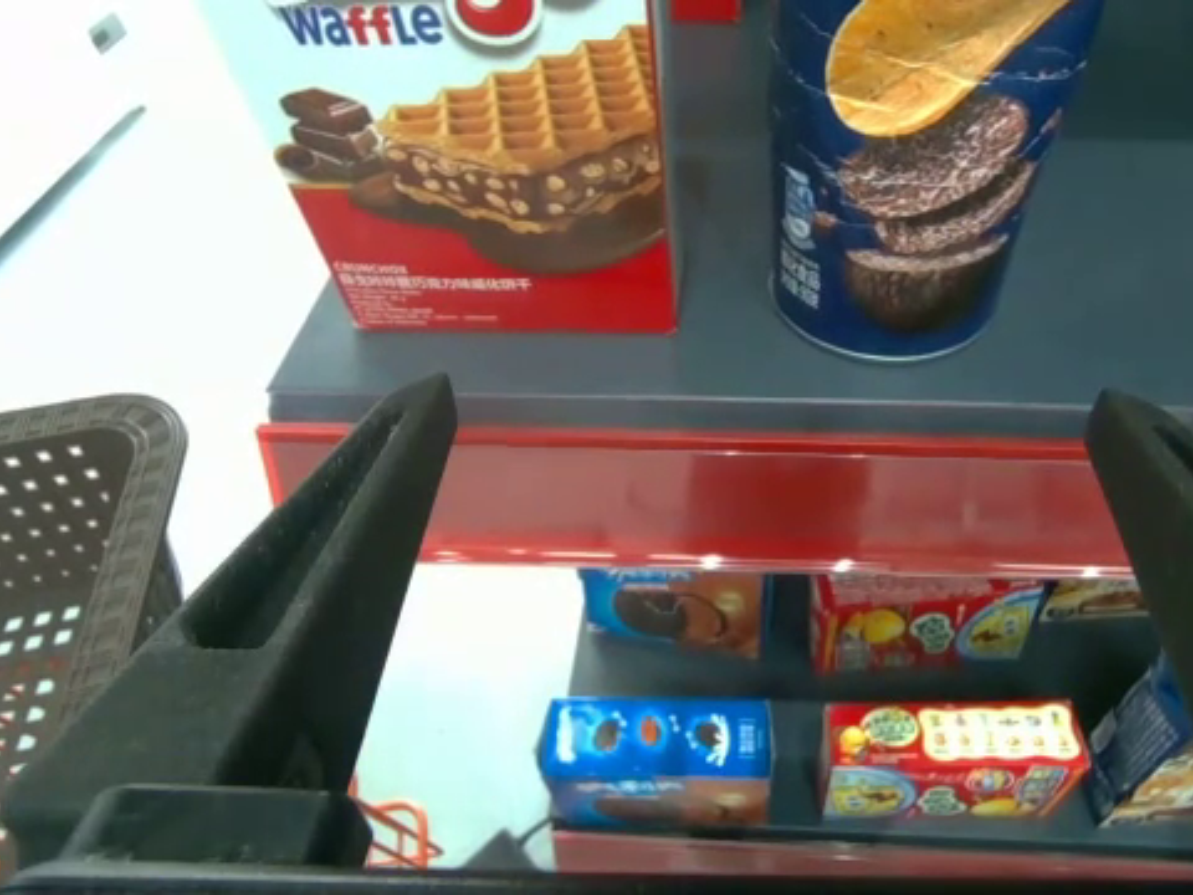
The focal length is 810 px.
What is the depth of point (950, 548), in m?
0.224
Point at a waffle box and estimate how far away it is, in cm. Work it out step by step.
Pixel: (461, 113)
Endpoints: (272, 166), (662, 166)
Size in the image = 662 − 272 = 390 px
Actual size ≈ 9.7 cm
Distance from the camera = focal length × actual size / size in the image = 810 × 9.7 / 390 = 20.1 cm
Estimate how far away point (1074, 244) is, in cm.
25.4
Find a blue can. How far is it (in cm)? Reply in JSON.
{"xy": [923, 85], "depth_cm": 17.2}
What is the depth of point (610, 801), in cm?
48.8
